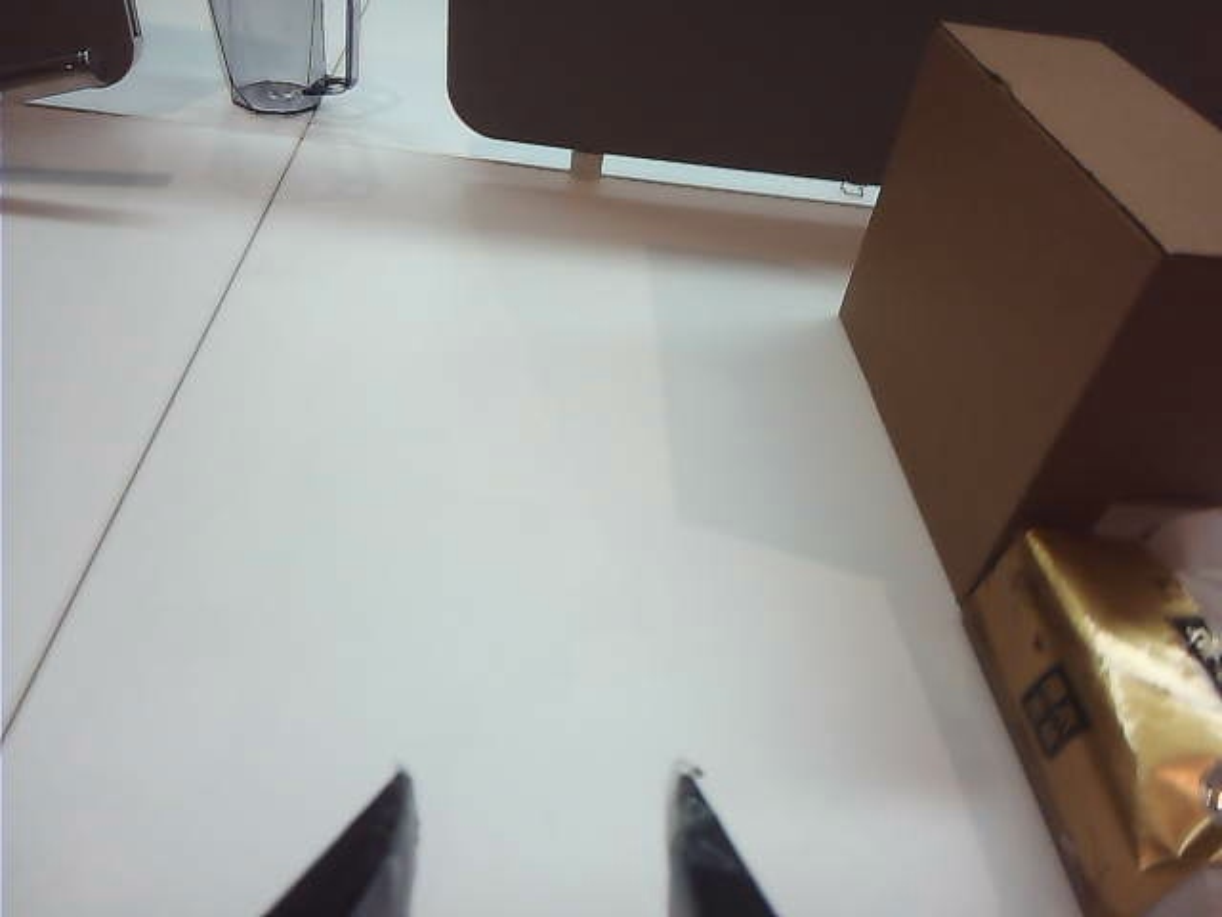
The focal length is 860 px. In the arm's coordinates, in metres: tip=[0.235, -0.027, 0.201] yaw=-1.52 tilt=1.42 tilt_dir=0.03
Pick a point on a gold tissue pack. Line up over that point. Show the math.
Gold tissue pack: at (1096, 648)
Where the gripper would land: below the picture
Error right in the picture ≈ 0.185 m
Error up in the picture ≈ 0.148 m
Picture right, in the arm's axes = (cos(yaw), sin(yaw)) = (cos(-1.52), sin(-1.52)) = (0.051, -0.999)
Picture up, in the arm's axes = (-sin(yaw), cos(yaw)) = (0.999, 0.051)
Move = error right × picture right + error up × picture up = 0.185 × (0.051, -0.999) + 0.148 × (0.999, 0.051) = (0.157, -0.177) m
Goal = tip + move = (0.235, -0.027) + (0.157, -0.177) = (0.392, -0.204) m
Length of the move = √(0.157² + (-0.177)²) = 0.237 m
Lined up before the move (within 0.02 m)? 0.237 ≥ 0.02, so no
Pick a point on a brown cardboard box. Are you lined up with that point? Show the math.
Brown cardboard box: at (1033, 310)
Where the gripper would land: below the picture
Error right in the picture ≈ 0.172 m
Error up in the picture ≈ 0.254 m
Picture right, in the arm's axes = (cos(yaw), sin(yaw)) = (cos(-1.52), sin(-1.52)) = (0.051, -0.999)
Picture up, in the arm's axes = (-sin(yaw), cos(yaw)) = (0.999, 0.051)
Move = error right × picture right + error up × picture up = 0.172 × (0.051, -0.999) + 0.254 × (0.999, 0.051) = (0.263, -0.159) m
Goal = tip + move = (0.235, -0.027) + (0.263, -0.159) = (0.498, -0.186) m
Length of the move = √(0.263² + (-0.159)²) = 0.307 m
Lined up (within 0.02 m)? 0.307 ≥ 0.02, so no
